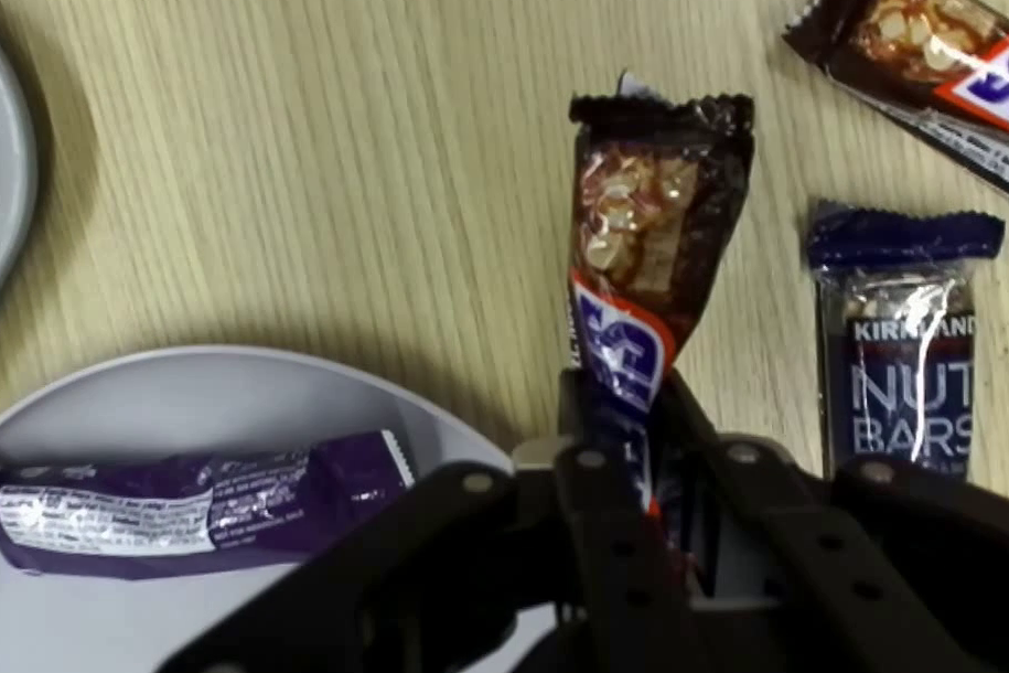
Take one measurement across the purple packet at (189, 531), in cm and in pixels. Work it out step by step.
Real size ≈ 3.6 cm
Endpoints: (184, 457), (193, 574)
Size in the image = sqrt((193 - 184)^2 + (574 - 457)^2) = 117 px
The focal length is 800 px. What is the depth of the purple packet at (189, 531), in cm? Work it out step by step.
Depth = focal length * real size / size in the image = 800 * 3.6 / 117 = 24.6 cm
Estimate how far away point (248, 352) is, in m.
0.237
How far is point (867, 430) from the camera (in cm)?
21.5
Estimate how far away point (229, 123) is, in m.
0.243
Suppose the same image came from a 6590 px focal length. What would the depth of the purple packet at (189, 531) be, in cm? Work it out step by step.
Depth = focal length * real size / size in the image = 6590 * 3.6 / 117 = 202.8 cm
